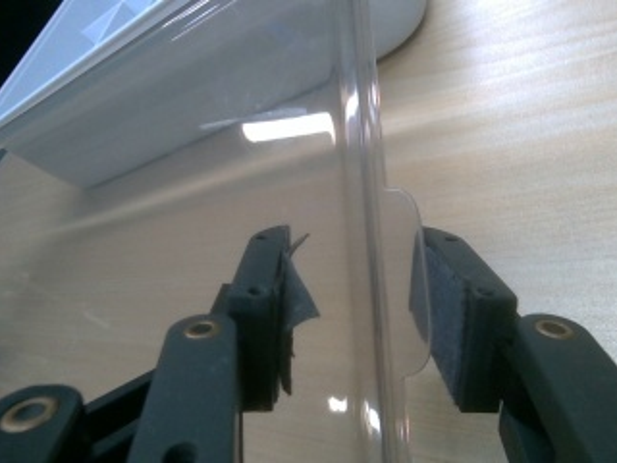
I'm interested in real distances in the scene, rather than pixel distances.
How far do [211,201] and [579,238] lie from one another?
0.587 feet

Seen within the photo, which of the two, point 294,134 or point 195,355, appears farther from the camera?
point 294,134

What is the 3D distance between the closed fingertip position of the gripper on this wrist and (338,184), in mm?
80

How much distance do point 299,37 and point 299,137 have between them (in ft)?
0.156

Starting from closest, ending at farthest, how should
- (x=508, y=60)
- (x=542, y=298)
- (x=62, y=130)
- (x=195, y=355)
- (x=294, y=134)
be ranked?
(x=195, y=355) → (x=542, y=298) → (x=508, y=60) → (x=294, y=134) → (x=62, y=130)

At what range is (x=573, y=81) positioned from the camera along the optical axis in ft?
0.482

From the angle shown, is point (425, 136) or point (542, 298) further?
point (425, 136)

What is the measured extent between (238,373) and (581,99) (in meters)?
0.148

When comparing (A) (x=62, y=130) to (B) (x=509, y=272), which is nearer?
(B) (x=509, y=272)

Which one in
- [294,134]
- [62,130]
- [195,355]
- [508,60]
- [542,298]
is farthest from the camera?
[62,130]

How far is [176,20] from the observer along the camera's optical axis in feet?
0.666

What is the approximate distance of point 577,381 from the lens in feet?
0.183

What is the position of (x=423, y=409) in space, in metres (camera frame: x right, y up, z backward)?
(0.031, -0.048, -0.111)

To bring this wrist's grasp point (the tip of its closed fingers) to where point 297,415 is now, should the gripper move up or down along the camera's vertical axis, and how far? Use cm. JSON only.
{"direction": "down", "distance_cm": 5.6}

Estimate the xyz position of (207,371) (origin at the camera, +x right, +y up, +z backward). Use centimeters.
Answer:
(-1.5, -2.0, -6.0)

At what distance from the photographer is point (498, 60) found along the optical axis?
17.0 centimetres

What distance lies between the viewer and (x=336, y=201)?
0.600ft

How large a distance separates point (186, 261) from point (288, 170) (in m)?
0.075

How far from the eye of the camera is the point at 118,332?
0.239 m

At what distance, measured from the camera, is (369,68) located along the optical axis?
7.81 inches

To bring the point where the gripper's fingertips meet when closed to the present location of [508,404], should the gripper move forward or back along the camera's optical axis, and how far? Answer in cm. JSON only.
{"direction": "back", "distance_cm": 4.5}

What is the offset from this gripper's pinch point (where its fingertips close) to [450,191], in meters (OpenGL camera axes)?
(0.043, 0.021, -0.046)

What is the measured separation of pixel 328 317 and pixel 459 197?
0.217 feet

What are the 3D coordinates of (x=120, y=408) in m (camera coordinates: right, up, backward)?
(-0.029, -0.027, -0.065)

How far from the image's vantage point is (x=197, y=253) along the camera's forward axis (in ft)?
0.741

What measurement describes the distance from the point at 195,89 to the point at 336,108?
0.082 m

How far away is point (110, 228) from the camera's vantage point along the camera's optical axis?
0.295m
